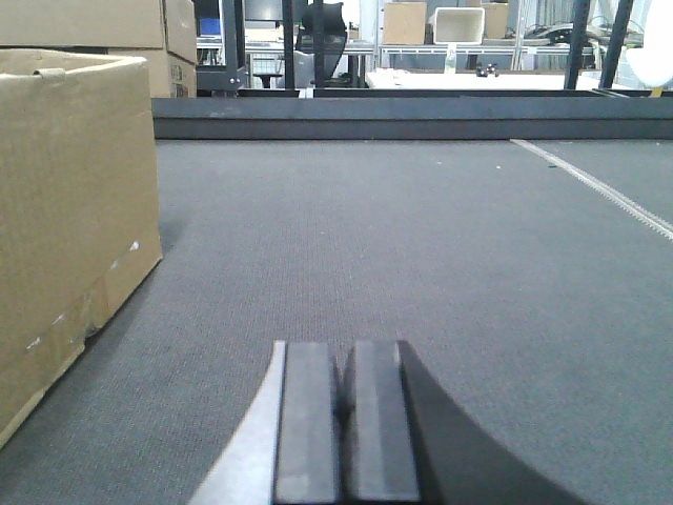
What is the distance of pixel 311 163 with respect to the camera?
0.840 meters

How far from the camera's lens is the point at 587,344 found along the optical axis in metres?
0.390

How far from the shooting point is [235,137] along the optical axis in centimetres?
98.4

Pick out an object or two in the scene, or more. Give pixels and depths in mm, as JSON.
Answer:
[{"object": "dark rail", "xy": [421, 117], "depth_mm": 999}, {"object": "belt", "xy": [421, 233], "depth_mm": 583}, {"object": "carton", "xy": [63, 210], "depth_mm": 332}]

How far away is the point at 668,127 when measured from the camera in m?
1.055

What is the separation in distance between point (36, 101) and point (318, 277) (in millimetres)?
266

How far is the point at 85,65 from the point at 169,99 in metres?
0.512

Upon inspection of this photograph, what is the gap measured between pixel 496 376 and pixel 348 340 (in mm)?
107

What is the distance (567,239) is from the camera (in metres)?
0.571

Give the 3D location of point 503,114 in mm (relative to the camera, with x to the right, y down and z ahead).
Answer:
(324, -232, 1010)

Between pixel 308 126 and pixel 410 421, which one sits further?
pixel 308 126

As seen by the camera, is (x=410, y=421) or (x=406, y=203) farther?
(x=406, y=203)

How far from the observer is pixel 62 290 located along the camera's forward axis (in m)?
0.337

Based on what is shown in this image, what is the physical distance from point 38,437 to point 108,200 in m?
0.168

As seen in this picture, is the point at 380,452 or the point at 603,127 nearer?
the point at 380,452

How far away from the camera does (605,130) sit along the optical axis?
3.429 feet

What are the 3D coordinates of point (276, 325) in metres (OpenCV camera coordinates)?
(-0.046, 0.072, 0.407)

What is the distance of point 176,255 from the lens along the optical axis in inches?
20.66
